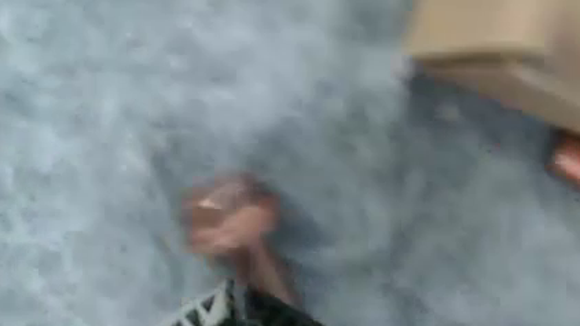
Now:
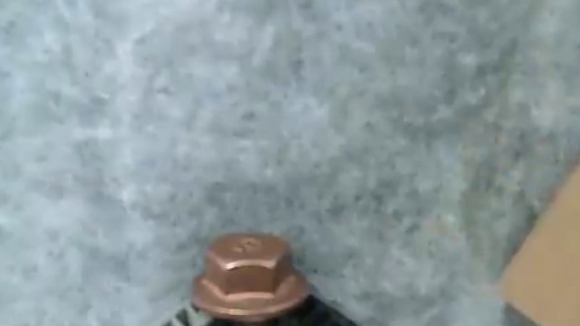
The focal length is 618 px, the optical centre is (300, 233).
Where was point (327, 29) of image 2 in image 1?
out of view
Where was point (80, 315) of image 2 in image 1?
out of view
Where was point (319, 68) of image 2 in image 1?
out of view
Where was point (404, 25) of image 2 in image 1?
out of view
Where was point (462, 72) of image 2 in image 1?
out of view
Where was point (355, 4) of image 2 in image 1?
out of view
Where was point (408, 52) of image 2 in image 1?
out of view
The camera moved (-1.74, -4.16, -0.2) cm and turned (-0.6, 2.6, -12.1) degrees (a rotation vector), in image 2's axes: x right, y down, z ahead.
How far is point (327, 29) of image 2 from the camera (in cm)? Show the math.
Same point in image 1: out of view, so can't triangulate
Depth ≈ 11.1 cm
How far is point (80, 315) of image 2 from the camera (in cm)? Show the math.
Same point in image 1: out of view, so can't triangulate
Depth ≈ 11.5 cm
